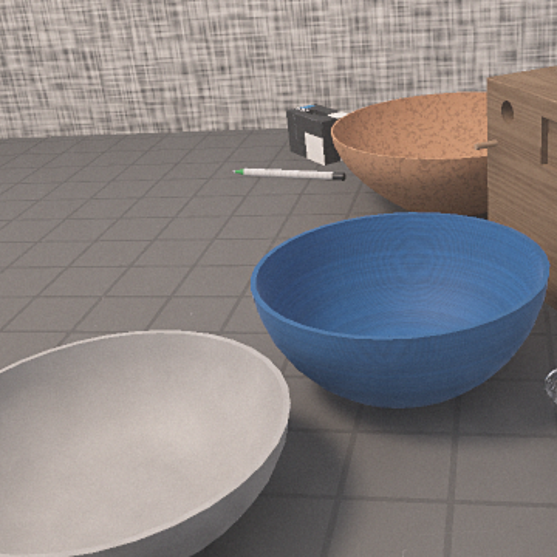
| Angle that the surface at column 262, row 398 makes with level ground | 64 degrees |
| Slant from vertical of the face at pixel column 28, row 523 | 83 degrees |
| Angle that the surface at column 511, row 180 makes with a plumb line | 0 degrees |
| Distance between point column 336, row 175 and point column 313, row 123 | 3 inches |
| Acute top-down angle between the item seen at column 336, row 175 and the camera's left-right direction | 25 degrees |
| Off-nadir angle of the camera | 65 degrees |
